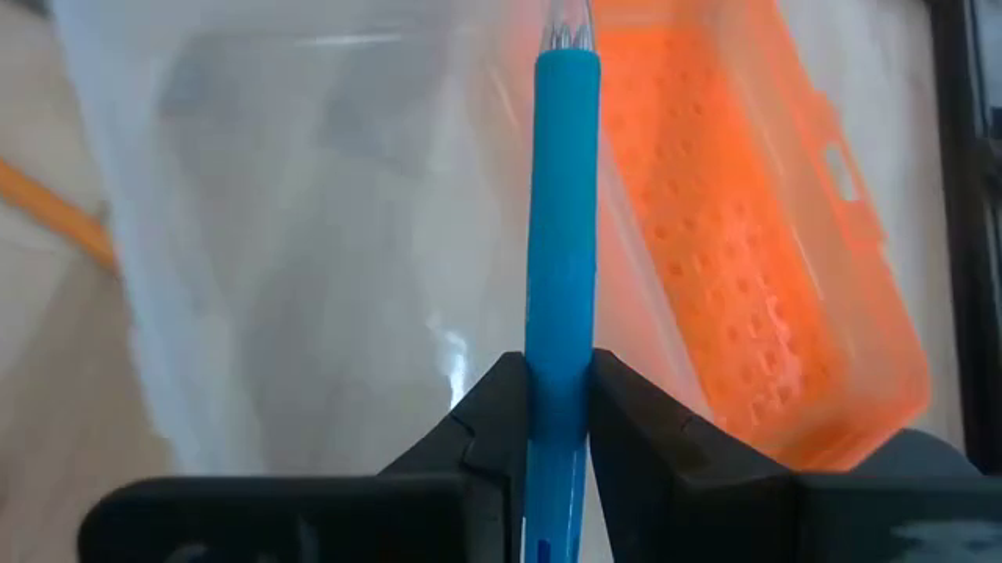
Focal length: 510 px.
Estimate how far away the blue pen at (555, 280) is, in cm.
9.1
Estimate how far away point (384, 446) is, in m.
0.153
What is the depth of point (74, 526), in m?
0.123
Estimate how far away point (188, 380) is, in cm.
13.9
